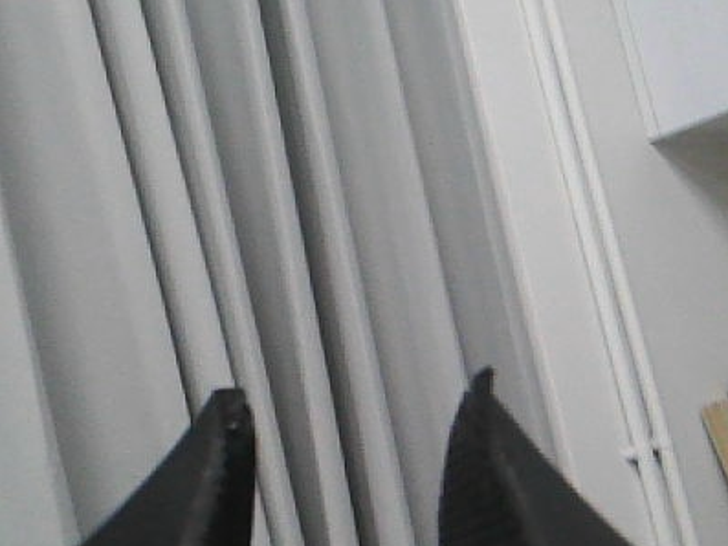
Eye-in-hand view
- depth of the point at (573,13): 116 cm
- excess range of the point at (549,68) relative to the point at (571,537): 103 cm
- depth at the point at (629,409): 111 cm
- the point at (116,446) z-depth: 71 cm
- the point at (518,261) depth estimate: 102 cm
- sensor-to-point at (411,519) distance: 90 cm
